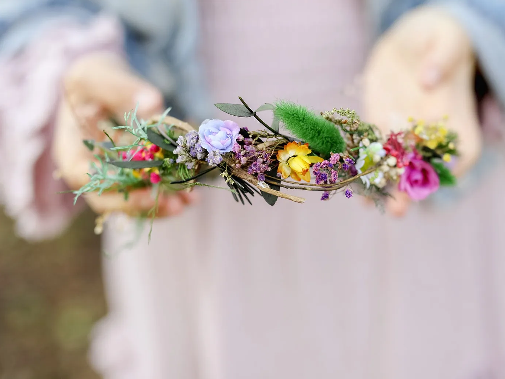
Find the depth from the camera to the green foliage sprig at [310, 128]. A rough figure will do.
Roughly 404 mm from the viewpoint.

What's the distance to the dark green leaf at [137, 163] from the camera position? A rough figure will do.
It's 425 mm away.

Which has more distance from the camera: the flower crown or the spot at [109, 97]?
The spot at [109, 97].

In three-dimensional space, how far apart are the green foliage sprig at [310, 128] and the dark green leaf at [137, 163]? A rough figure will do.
Around 102 mm, point to point.

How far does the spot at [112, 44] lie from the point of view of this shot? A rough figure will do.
601 mm, roughly.

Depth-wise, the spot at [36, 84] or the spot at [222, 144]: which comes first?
The spot at [222, 144] is the nearer one.

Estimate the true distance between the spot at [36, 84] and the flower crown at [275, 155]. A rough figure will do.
Around 252 mm.

